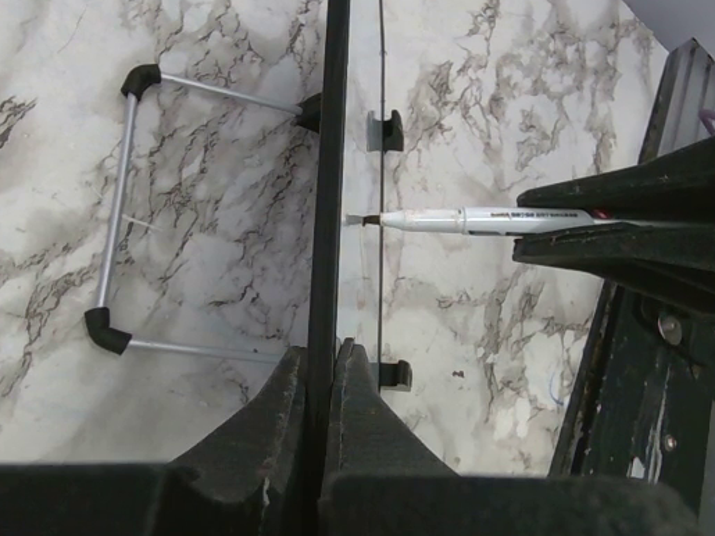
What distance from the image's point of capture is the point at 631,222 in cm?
20.6

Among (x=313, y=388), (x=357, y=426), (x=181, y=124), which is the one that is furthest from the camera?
(x=181, y=124)

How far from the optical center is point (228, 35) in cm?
37.4

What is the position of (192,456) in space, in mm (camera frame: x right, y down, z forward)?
(-23, 26, 82)

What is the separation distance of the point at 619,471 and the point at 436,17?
37.6 centimetres

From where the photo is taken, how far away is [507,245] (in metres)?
0.446

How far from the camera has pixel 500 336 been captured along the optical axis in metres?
0.414

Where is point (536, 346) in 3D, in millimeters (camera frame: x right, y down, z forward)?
(128, 56, 430)

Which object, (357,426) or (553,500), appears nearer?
(553,500)

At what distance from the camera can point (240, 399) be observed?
307 millimetres

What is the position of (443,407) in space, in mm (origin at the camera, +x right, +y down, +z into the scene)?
(53, 87, 371)

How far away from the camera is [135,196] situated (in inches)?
12.26

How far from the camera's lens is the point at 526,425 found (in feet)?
1.318

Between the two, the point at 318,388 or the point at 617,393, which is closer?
the point at 318,388

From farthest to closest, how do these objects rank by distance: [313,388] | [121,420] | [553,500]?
1. [121,420]
2. [313,388]
3. [553,500]

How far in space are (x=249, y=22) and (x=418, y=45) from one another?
0.463 ft

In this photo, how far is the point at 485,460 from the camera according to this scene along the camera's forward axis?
0.374 m

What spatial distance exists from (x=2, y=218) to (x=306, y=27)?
23.5cm

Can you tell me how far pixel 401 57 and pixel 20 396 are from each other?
1.110 feet

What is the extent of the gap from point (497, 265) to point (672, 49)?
0.474 meters

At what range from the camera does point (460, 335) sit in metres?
0.395

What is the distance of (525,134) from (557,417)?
9.08 inches

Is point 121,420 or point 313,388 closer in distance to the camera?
point 313,388
